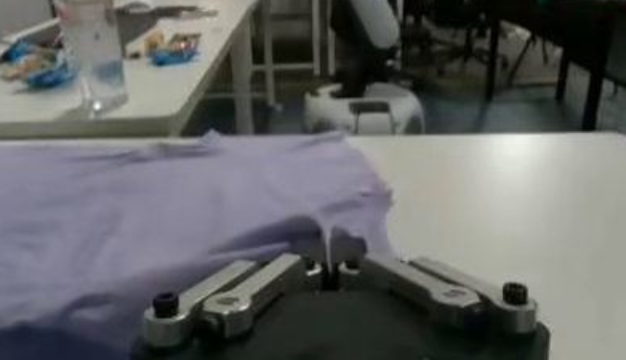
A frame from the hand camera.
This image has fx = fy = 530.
Give me the direct distance from the cloth at pixel (80, 232) to the spot at (457, 244). Use millimetres. Answer: About 339 mm.
Compare the depth of the cloth at pixel (80, 232) and the spot at (285, 144); which is closer to the camera? Answer: The cloth at pixel (80, 232).
What's farther from the viewpoint: the spot at (433, 245) or the spot at (490, 18)? Answer: The spot at (490, 18).
Which is further into the scene, the spot at (533, 279) or the spot at (156, 64)? Answer: The spot at (156, 64).
i need the depth for the spot at (572, 175)
Use millimetres. Answer: About 565 mm.
